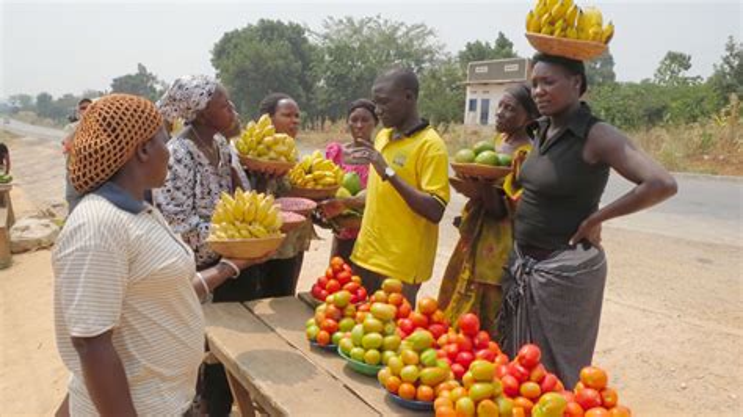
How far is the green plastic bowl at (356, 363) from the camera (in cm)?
212.1
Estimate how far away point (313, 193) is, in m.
3.377
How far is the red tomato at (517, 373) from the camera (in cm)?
182.7
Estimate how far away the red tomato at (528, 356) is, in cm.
184.7
